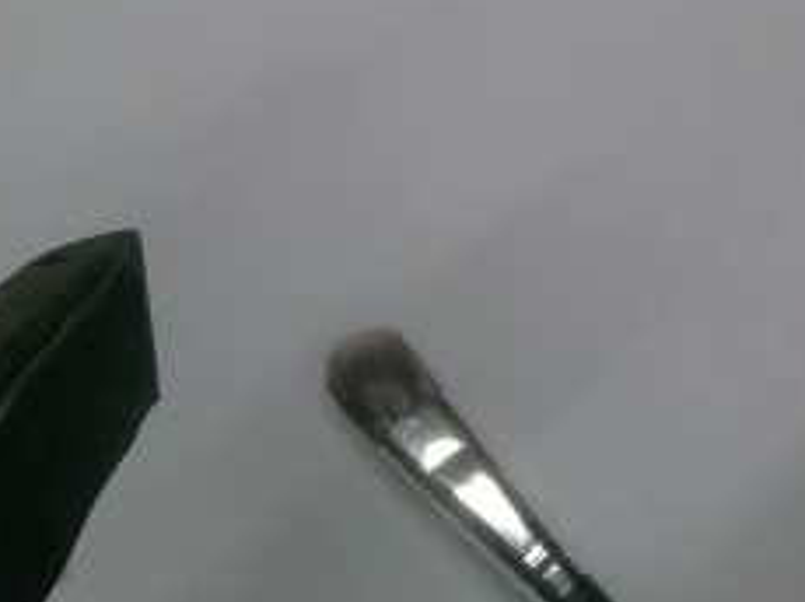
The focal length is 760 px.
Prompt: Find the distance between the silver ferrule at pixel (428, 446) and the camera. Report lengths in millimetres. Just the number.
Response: 166

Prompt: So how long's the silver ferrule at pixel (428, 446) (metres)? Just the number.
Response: 0.05

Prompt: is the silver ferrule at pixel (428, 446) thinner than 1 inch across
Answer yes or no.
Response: Yes.

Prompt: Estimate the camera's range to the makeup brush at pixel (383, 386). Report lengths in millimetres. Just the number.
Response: 168

